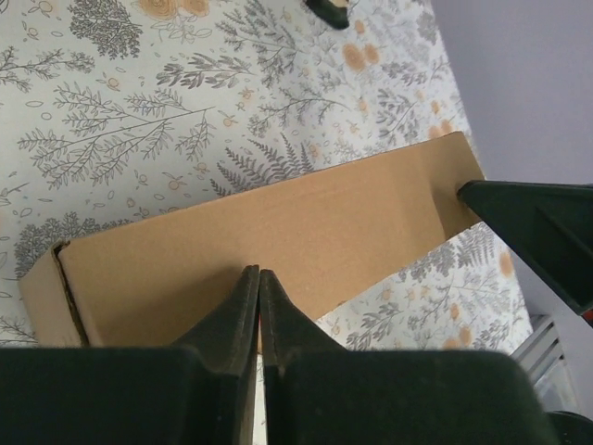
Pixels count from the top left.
Operator: What distance is the surface at (135, 256) from the camera at? [cm] Answer in a sentence.
Robot: Its depth is about 12.8 cm.
Operator: Depth to the surface at (436, 236), please. [cm] Tell me briefly.
Robot: Around 23.1 cm.
Operator: Let me know the depth of the surface at (242, 186). [cm] Tell me briefly.
Robot: Somewhere near 37.7 cm.
Operator: Which lies at a shorter distance from the camera: the surface at (451, 69) or the surface at (472, 324)? Tell me briefly.
Robot: Should be the surface at (472, 324).
Operator: Depth estimate for the surface at (523, 23), please. [cm] Tell me briefly.
Robot: 65.1 cm.
Operator: What distance is the surface at (0, 384) from the camera at? [cm] Tell me briefly.
Robot: Roughly 3.0 cm.
